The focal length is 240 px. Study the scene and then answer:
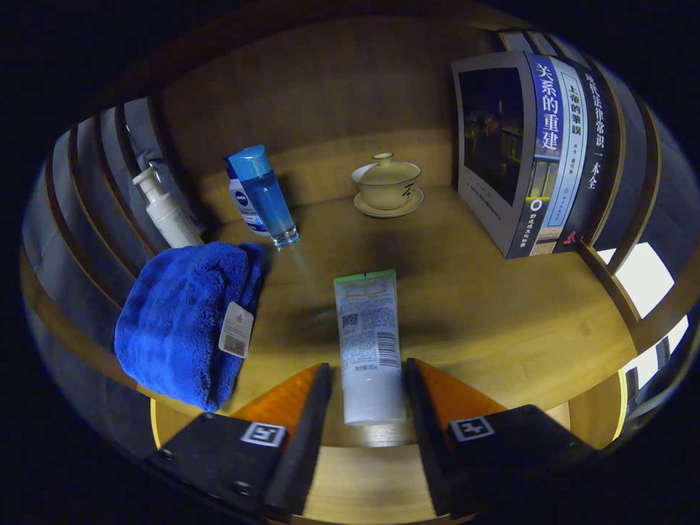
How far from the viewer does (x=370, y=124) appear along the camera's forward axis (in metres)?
0.275

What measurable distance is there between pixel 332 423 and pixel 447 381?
3.59 inches

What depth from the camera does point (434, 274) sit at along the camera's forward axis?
21.9 cm

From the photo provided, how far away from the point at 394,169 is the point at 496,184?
0.121 m

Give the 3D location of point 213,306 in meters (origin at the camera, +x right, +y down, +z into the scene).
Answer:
(-0.108, 0.038, 0.163)

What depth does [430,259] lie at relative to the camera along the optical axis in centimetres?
23.5

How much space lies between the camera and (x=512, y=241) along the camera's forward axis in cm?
19.8

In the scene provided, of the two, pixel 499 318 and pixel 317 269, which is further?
pixel 317 269

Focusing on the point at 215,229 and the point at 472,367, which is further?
the point at 215,229

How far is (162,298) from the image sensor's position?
18.0 cm

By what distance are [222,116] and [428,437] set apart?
0.432 meters

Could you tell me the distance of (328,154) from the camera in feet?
1.030

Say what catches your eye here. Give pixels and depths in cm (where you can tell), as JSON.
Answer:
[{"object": "countertop", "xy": [512, 321], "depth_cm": 16.0}, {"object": "white tube", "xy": [369, 343]}]

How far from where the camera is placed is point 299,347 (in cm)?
18.7

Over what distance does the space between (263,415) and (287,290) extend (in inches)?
6.68

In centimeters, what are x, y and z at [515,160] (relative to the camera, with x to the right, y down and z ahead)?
(14.5, -10.8, 15.7)

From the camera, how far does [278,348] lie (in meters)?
0.189

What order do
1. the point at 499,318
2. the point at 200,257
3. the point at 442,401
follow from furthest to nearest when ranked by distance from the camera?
the point at 200,257 → the point at 499,318 → the point at 442,401
